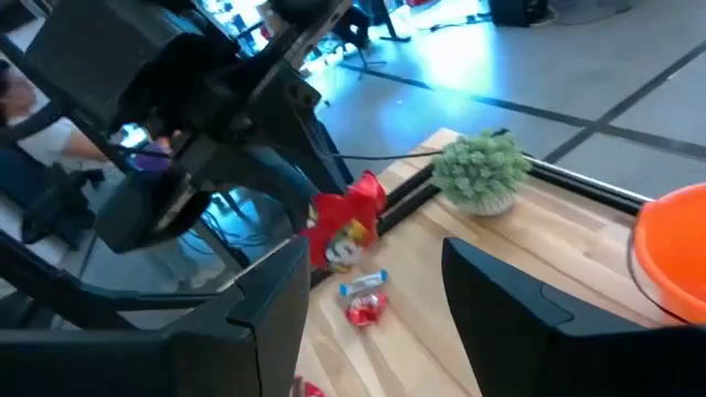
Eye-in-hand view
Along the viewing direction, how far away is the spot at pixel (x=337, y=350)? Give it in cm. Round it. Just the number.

56

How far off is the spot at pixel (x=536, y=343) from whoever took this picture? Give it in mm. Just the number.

65

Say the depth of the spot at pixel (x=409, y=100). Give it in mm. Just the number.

3113

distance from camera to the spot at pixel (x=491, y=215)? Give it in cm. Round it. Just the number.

61

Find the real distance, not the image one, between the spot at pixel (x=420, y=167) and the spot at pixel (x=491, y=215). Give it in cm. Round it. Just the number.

25

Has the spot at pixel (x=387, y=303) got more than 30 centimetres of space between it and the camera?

Yep

